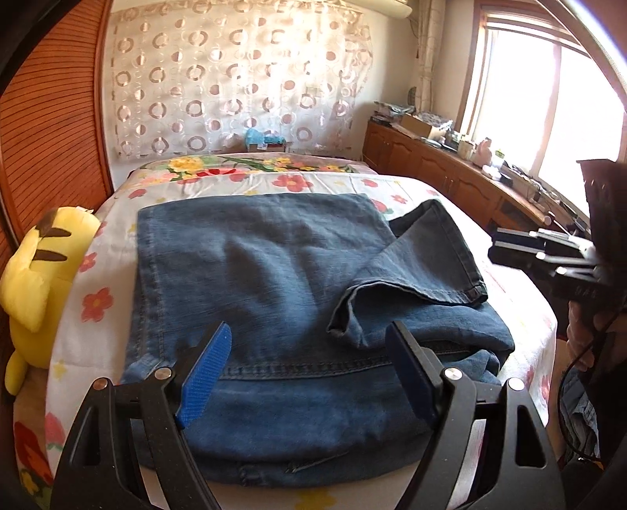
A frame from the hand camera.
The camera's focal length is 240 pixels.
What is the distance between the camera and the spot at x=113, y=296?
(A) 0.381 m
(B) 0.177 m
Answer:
B
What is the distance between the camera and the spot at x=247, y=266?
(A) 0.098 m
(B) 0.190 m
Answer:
B
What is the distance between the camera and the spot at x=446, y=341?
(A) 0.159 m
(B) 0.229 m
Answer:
A
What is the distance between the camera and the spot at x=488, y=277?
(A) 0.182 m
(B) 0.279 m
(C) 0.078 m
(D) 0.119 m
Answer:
B
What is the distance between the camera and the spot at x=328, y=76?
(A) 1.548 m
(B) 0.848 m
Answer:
A
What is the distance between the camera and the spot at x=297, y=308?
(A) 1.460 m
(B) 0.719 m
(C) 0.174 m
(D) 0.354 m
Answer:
C
